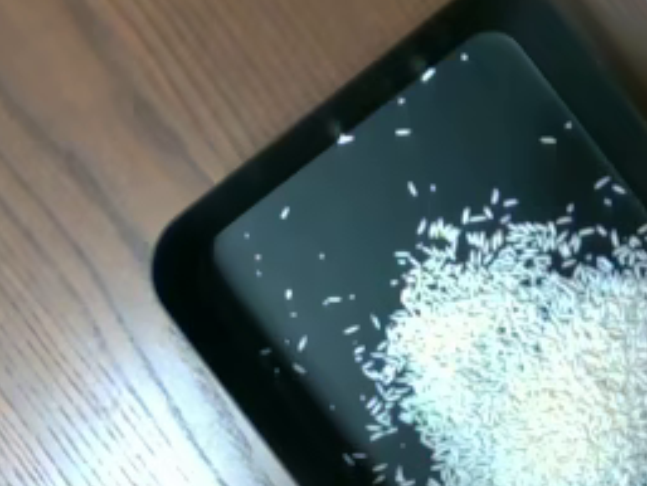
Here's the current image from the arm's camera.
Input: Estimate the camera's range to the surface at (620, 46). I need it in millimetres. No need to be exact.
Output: 343 millimeters
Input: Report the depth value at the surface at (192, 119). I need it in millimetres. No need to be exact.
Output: 360 millimeters
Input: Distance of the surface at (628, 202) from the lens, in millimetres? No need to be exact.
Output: 343 millimeters
